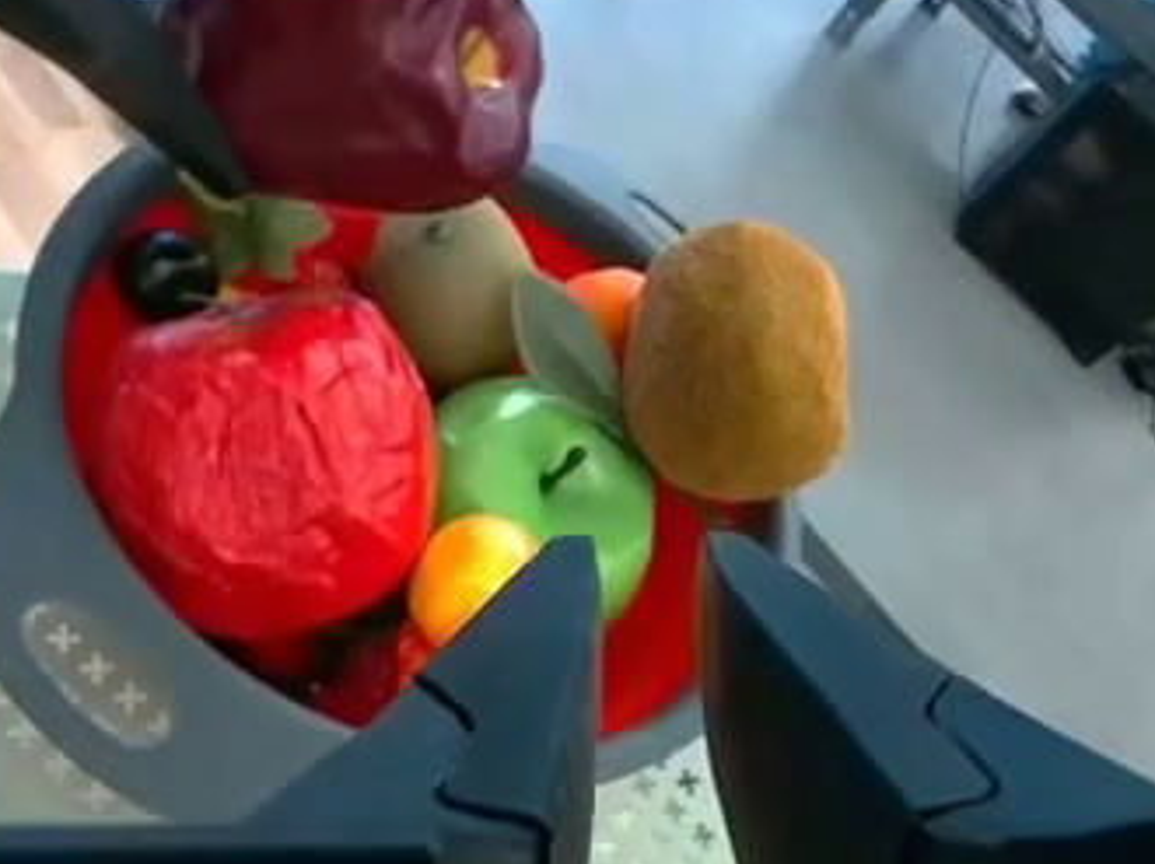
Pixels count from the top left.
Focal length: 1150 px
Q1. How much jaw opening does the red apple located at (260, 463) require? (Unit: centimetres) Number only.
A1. 6.8

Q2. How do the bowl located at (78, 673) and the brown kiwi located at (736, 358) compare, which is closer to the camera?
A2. bowl

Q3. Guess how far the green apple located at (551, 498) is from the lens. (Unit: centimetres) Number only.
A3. 29.2

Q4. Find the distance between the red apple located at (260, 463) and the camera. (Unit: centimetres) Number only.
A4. 22.5

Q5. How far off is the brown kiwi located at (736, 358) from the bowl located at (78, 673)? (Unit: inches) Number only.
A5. 6.3

